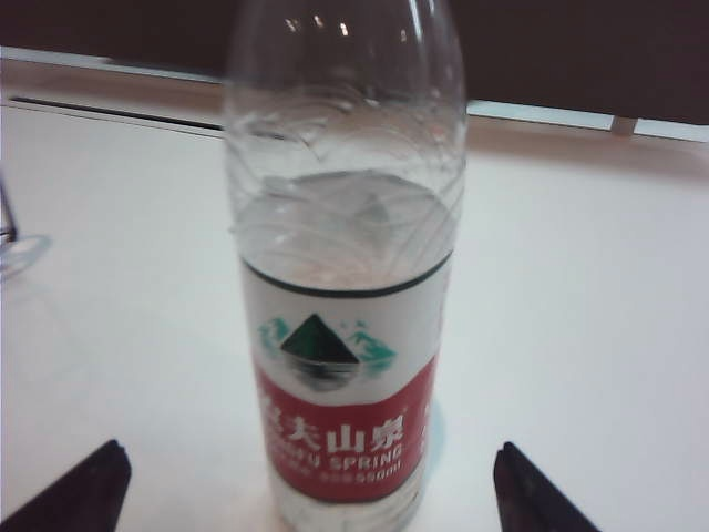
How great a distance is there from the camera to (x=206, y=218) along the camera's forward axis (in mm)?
385

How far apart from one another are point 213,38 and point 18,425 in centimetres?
49.1

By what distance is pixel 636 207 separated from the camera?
407 millimetres

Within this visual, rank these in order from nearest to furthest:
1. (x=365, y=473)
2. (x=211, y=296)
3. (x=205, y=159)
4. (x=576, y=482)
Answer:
(x=365, y=473)
(x=576, y=482)
(x=211, y=296)
(x=205, y=159)

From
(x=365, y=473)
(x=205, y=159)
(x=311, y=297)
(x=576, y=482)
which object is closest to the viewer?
(x=311, y=297)

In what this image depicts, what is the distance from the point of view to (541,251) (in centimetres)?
35.5

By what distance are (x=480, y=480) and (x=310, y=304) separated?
142 millimetres

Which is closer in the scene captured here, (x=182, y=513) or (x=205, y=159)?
(x=182, y=513)

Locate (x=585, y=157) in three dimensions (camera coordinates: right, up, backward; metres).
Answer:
(0.215, 0.102, -0.485)

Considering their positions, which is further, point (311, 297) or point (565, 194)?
point (565, 194)

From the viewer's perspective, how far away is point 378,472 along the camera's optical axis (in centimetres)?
15.6

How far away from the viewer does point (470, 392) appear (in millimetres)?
251

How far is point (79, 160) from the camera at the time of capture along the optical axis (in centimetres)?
46.4

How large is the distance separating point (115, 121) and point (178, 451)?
0.437 meters

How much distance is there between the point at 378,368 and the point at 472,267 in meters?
0.223

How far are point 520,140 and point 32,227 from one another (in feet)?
1.449

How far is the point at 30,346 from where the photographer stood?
27.4 cm

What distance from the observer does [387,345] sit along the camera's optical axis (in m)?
0.124

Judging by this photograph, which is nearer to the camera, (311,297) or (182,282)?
(311,297)

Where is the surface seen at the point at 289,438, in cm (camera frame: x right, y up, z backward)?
(-2.1, -5.1, -14.9)

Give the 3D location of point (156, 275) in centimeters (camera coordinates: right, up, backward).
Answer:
(-13.2, -0.7, -32.6)

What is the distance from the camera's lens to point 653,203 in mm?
414

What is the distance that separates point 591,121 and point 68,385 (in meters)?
0.553
